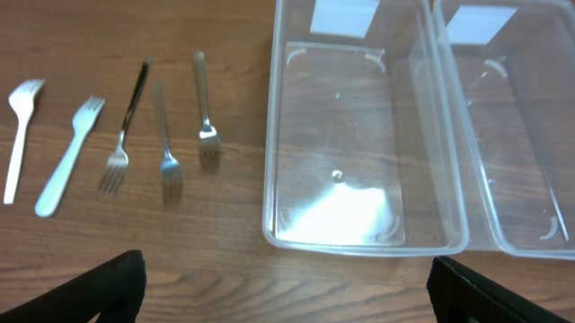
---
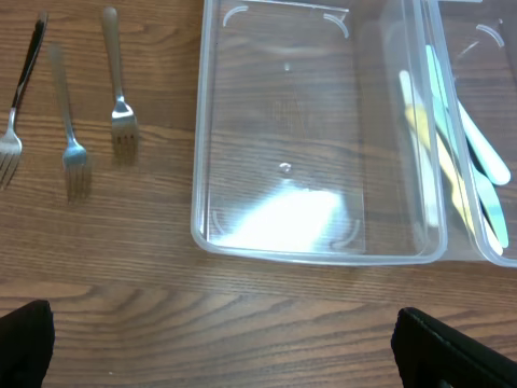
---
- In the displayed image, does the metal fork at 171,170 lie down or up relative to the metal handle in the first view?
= down
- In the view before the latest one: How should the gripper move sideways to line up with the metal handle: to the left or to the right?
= left
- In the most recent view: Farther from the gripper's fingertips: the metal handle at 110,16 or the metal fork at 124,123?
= metal handle
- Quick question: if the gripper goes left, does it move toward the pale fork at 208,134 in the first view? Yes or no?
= Yes
